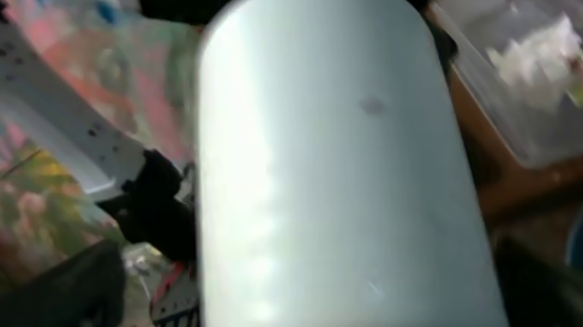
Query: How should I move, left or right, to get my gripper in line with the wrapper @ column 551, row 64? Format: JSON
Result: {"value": "right"}
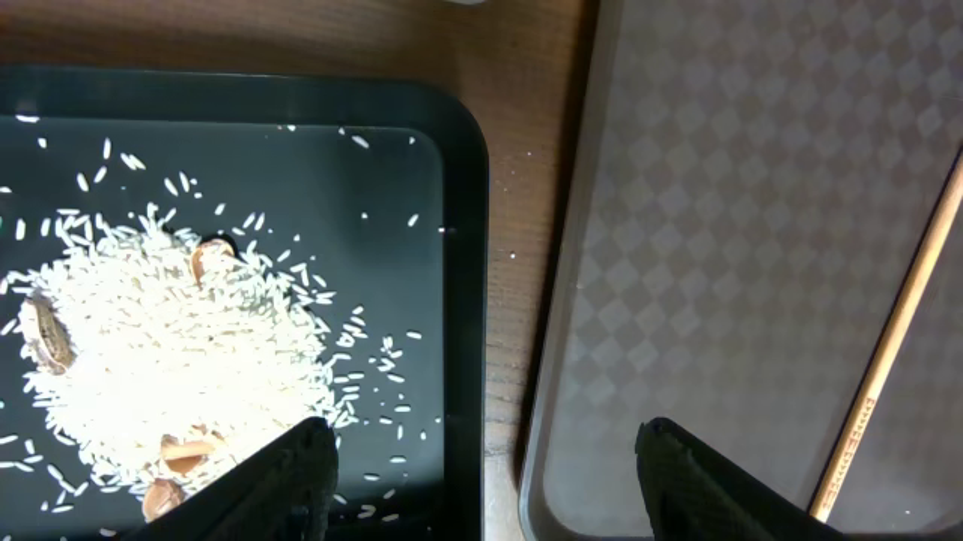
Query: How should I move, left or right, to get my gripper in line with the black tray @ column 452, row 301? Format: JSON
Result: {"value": "left"}
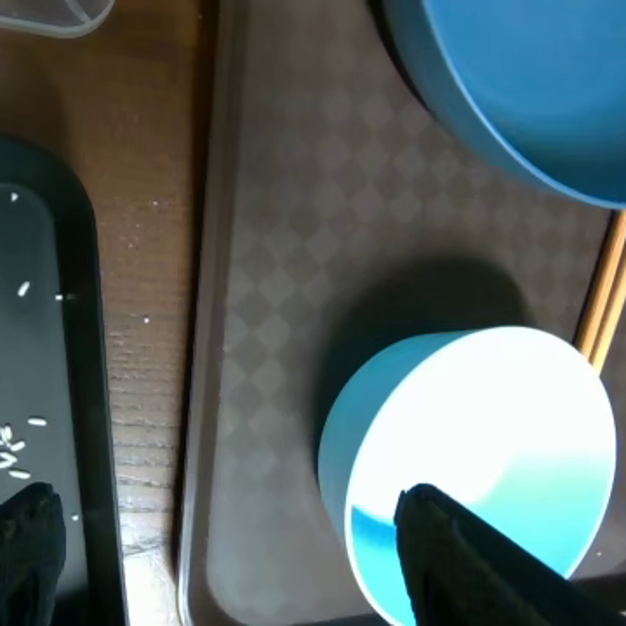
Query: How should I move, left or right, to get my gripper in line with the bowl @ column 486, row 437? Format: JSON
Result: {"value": "right"}
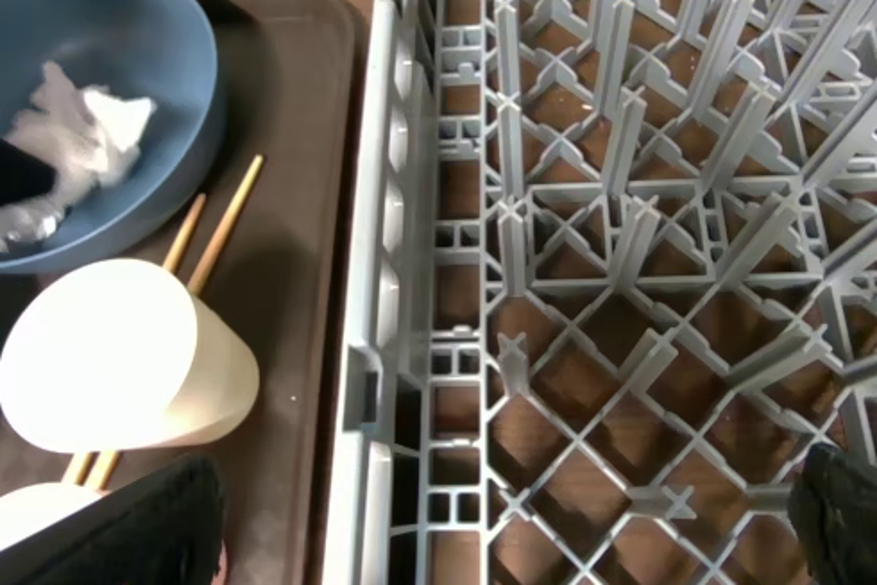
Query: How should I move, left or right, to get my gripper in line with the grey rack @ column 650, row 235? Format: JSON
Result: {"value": "right"}
